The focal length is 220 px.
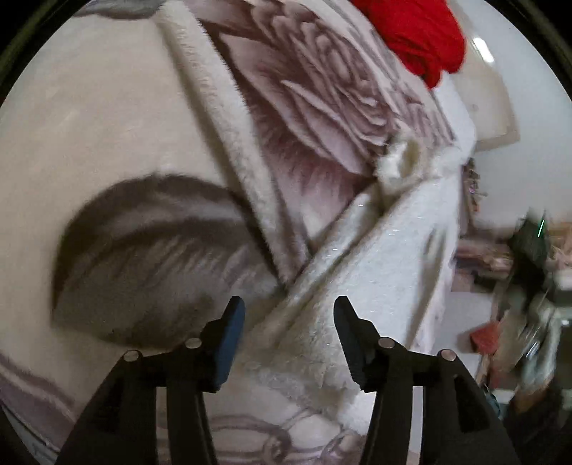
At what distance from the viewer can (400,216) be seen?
22.8 centimetres

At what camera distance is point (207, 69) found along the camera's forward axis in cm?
13.0

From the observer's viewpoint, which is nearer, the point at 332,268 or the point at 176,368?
the point at 176,368

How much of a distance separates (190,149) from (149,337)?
0.431 ft

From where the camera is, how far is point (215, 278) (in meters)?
0.145

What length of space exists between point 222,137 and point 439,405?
0.628ft

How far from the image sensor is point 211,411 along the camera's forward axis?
0.136 meters

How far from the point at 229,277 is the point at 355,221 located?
0.445 ft

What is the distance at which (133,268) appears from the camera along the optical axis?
114 millimetres

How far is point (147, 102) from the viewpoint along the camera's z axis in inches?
4.29

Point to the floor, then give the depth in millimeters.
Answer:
(468, 313), 1181 millimeters

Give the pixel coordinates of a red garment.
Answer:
(418, 32)

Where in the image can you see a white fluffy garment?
(386,271)

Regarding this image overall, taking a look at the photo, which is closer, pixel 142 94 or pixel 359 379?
pixel 359 379

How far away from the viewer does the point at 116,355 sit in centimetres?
10.0

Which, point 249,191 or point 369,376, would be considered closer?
point 369,376

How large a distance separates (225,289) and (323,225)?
106mm

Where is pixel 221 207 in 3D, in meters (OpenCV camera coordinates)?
(-0.046, -0.026, 0.148)

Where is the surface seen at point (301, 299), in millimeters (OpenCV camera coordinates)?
(11, 43, 172)

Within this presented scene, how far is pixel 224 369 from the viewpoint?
74mm
